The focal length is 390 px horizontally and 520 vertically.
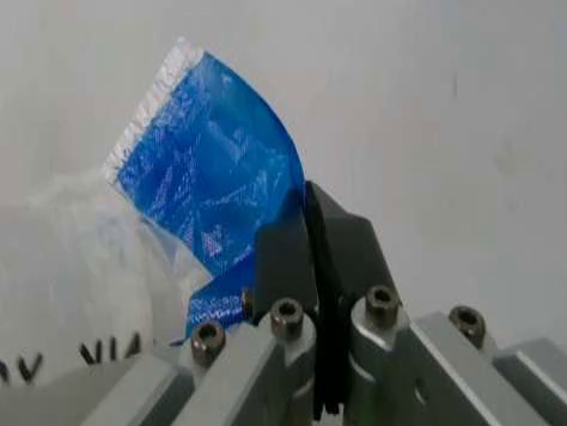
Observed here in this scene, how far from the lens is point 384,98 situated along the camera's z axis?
0.449 m

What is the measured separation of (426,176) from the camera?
1.479ft

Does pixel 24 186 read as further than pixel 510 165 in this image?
Yes

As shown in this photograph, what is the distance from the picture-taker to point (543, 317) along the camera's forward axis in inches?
17.54

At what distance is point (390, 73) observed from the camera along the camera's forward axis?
1.456 ft

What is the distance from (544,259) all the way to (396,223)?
0.159 metres

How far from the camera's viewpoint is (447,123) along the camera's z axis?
43.9cm

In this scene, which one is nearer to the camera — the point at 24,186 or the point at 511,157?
the point at 511,157

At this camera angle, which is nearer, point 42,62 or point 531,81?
point 531,81

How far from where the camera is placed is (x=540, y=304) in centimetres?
44.5

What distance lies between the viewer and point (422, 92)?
0.440 metres

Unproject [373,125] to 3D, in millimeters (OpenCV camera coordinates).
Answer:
(105, -77, 455)

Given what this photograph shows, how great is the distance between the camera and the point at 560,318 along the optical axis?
44.2 cm

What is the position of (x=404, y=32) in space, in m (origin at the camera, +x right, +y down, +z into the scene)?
(0.135, -0.150, 0.435)

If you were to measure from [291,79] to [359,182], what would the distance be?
0.124 m

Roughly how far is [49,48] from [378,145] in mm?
466

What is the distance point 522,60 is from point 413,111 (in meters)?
0.114

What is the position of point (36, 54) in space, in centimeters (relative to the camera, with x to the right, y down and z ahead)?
(-35.8, -17.2, 53.7)

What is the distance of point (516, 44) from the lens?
0.414 metres

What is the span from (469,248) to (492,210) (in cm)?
4.0

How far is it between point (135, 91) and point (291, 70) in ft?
0.702
